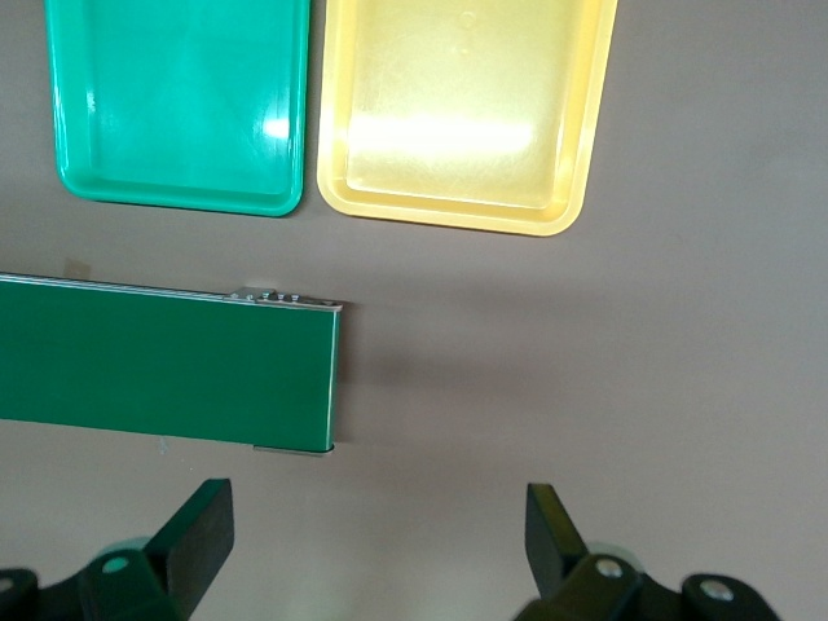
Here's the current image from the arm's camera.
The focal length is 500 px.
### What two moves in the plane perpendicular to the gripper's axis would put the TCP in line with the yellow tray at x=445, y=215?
Aligning the claw with the yellow tray at x=445, y=215 in the gripper frame takes 4.3cm to the right and 11.7cm up.

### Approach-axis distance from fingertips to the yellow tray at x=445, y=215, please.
35.9cm or so.

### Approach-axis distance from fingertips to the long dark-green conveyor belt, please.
33.9cm or so.

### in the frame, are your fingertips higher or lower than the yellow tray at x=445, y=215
In the frame, the fingertips appear lower than the yellow tray at x=445, y=215.

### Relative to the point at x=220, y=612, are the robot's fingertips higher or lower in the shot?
The robot's fingertips are higher in the shot.

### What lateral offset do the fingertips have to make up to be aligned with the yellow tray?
Approximately 4.3cm to the right.

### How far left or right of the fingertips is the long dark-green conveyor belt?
Roughly 23.8cm to the left for the long dark-green conveyor belt.

